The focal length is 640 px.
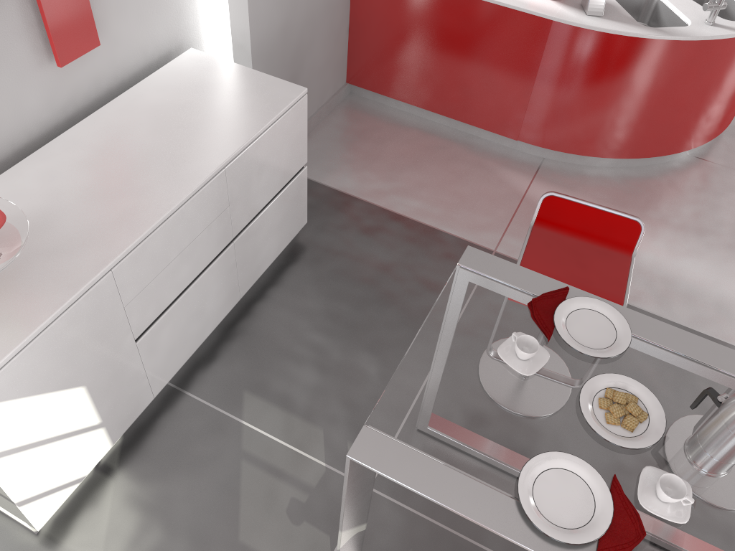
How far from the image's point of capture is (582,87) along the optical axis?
3.56 m

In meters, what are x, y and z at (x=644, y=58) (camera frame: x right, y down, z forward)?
(1.47, -1.15, 3.38)

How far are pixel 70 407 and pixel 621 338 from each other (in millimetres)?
1715

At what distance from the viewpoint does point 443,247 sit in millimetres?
3386

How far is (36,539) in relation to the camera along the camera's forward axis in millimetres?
2250

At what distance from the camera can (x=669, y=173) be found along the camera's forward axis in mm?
3965

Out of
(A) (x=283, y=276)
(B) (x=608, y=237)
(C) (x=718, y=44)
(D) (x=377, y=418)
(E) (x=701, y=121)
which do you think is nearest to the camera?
(D) (x=377, y=418)

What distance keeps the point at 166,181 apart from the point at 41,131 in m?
0.57

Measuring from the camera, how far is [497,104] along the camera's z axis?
383 centimetres

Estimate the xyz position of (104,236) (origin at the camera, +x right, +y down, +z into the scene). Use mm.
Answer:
(-848, -126, 2053)

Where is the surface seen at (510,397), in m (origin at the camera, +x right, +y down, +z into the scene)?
(0.36, 0.31, 1.61)

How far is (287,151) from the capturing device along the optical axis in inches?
109

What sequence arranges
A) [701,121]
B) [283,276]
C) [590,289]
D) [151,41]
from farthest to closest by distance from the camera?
[701,121]
[283,276]
[151,41]
[590,289]

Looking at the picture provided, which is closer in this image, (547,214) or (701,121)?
(547,214)

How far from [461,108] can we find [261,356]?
2.09 metres

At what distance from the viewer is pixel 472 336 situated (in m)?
1.73

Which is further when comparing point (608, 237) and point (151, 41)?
point (151, 41)

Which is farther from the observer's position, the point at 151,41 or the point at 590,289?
the point at 151,41

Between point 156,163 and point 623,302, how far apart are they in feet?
5.69

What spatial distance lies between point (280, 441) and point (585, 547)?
57.3 inches

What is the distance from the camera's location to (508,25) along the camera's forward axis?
349cm

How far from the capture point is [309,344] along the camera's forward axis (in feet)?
9.52

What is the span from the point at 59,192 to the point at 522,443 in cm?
171
